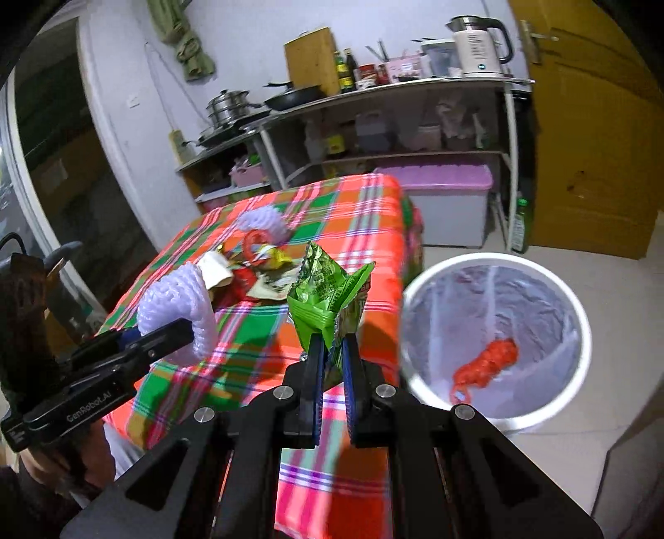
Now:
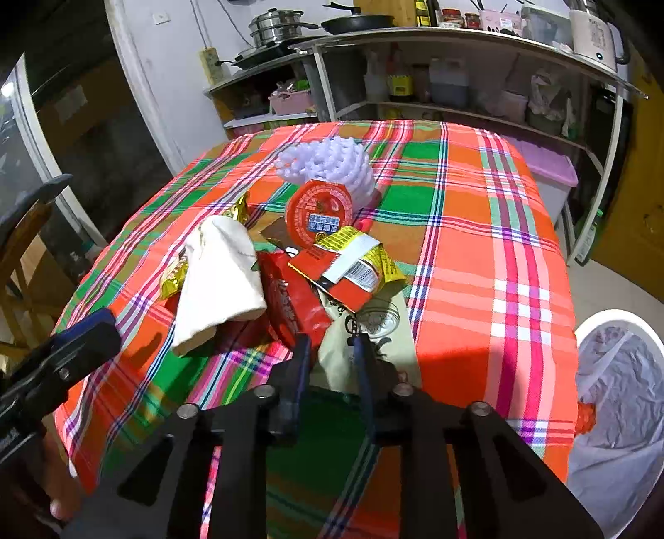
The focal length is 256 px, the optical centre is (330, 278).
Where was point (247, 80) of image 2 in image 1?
[210, 159]
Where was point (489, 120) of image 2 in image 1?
[411, 156]
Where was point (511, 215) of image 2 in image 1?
[363, 222]
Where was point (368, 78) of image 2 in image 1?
[308, 144]
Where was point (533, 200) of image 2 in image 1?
[386, 209]
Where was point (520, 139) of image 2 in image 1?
[440, 164]
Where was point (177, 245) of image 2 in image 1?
hidden
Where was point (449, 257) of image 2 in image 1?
hidden
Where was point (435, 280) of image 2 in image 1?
hidden
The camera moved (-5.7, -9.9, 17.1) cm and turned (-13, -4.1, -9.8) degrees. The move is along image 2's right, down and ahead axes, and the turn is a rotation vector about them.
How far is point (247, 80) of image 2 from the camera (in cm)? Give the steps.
Match in image 1: (210, 159)
Lens distortion: too large to triangulate
Estimated depth: about 99.1 cm
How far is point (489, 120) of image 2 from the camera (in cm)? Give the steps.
Match in image 1: (411, 156)
Lens distortion: too large to triangulate
Estimated depth: about 71.7 cm
